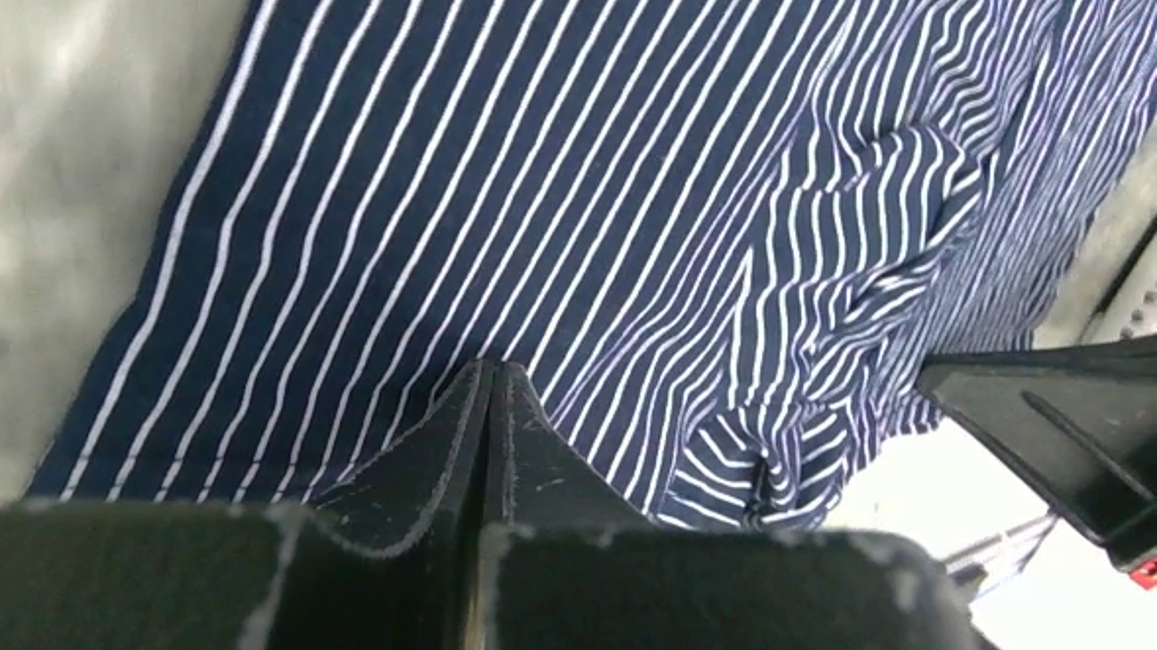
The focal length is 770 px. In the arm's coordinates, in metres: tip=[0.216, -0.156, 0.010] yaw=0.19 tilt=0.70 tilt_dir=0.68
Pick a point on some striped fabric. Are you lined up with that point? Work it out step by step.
Striped fabric: pixel (710, 114)
Spot straight below the gripper: (491, 373)
Gap right in the picture ≈ 0.052 m
Gap up in the picture ≈ 0.042 m
Picture right, in the arm's axes = (cos(yaw), sin(yaw)) = (cos(0.19), sin(0.19)) = (0.982, 0.189)
Picture up, in the arm's axes = (-sin(yaw), cos(yaw)) = (-0.189, 0.982)
Move = gap right × picture right + gap up × picture up = 0.052 × (0.982, 0.189) + 0.042 × (-0.189, 0.982) = (0.043, 0.051) m
Target = tip + move = (0.216, -0.156) + (0.043, 0.051) = (0.259, -0.105) m
Distance to move = √(0.043² + 0.051²) = 0.067 m
Lined up (within 0.02 m)? 0.067 ≥ 0.02, so no
